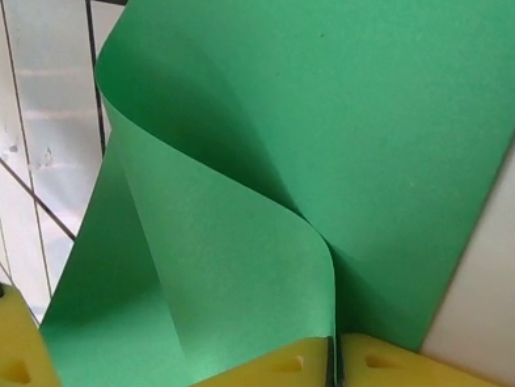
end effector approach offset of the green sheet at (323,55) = 0.5 in
